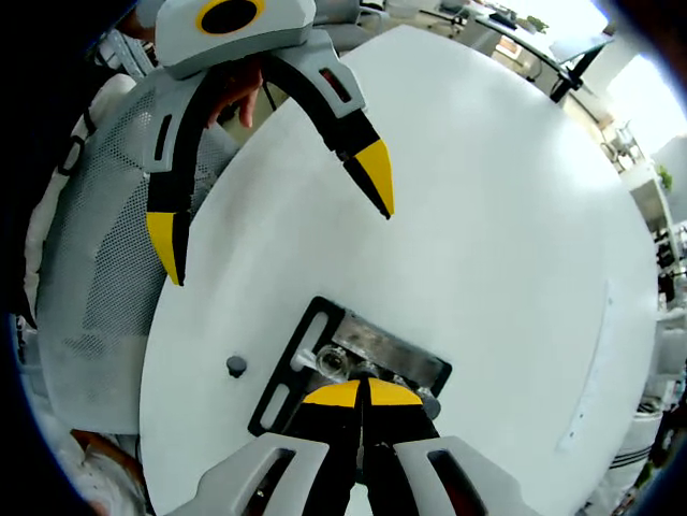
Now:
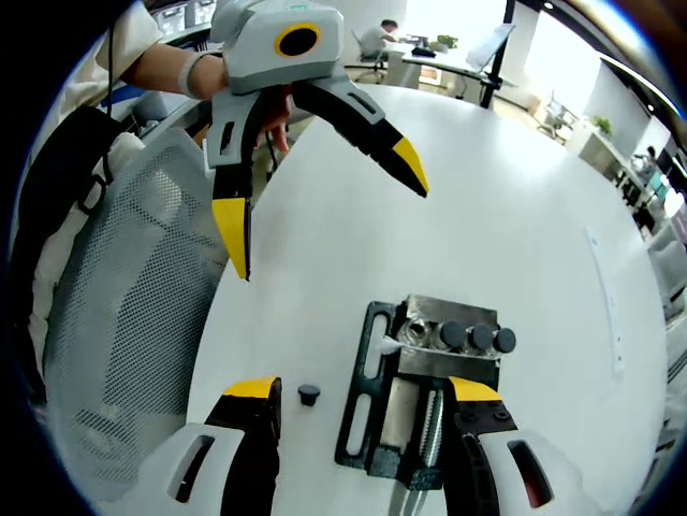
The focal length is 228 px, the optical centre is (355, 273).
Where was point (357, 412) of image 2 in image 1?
[275, 397]
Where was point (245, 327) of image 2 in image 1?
[198, 284]
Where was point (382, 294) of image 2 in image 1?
[335, 291]
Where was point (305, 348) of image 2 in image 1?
[243, 322]
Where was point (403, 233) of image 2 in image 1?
[386, 223]
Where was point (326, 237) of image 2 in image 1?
[298, 204]
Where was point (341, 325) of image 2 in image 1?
[282, 310]
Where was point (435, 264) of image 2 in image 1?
[409, 273]
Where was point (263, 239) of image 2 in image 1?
[235, 192]
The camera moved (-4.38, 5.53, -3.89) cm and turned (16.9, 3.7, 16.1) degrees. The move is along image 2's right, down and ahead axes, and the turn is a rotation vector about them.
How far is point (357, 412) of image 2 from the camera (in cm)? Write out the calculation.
In image 1: (275, 397)
Lens distortion: too large to triangulate
Depth ≈ 16.6 cm
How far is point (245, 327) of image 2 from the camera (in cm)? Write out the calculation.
In image 1: (198, 284)
Lens distortion: too large to triangulate
Depth ≈ 20.0 cm
